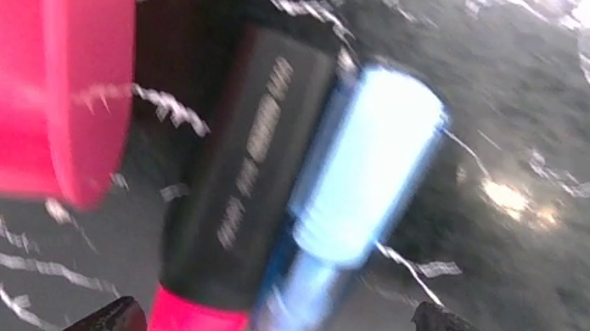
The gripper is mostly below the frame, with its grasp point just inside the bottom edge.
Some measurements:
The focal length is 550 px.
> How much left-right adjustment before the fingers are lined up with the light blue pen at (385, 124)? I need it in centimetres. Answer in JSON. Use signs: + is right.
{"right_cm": 2.4}
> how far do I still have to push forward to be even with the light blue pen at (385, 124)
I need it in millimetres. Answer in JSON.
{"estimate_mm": 21}
